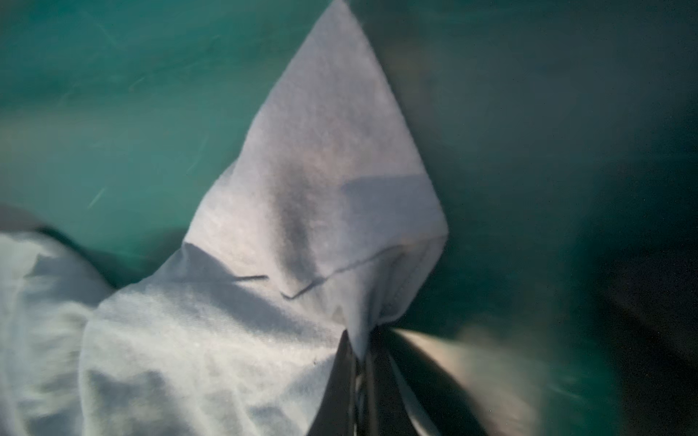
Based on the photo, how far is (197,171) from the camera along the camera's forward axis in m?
0.123

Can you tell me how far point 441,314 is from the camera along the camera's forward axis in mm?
94

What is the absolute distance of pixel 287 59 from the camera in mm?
99

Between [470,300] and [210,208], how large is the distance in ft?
0.378

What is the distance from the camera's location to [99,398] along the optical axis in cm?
11.6

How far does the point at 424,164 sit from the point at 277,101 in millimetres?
61

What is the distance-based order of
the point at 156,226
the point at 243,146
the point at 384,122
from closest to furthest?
1. the point at 384,122
2. the point at 243,146
3. the point at 156,226

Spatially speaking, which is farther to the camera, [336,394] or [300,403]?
[300,403]

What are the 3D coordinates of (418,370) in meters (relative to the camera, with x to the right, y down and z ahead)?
(0.028, 0.062, 0.099)

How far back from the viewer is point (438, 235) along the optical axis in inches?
3.51

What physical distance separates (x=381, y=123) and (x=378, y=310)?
66mm

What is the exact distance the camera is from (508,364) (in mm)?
88

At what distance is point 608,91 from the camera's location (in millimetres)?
71

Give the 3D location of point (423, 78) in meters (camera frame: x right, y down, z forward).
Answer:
(0.026, -0.042, 0.085)

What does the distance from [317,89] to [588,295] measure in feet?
0.367

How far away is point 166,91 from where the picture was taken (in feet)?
0.411

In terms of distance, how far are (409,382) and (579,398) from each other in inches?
2.20

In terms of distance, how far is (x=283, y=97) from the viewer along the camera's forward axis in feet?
0.314

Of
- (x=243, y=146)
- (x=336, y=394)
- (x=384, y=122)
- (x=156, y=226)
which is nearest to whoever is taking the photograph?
(x=336, y=394)

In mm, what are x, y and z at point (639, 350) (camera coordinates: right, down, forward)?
(86, 40, 73)

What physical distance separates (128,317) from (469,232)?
0.517 ft

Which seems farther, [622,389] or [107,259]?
[107,259]

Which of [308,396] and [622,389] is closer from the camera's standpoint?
[622,389]
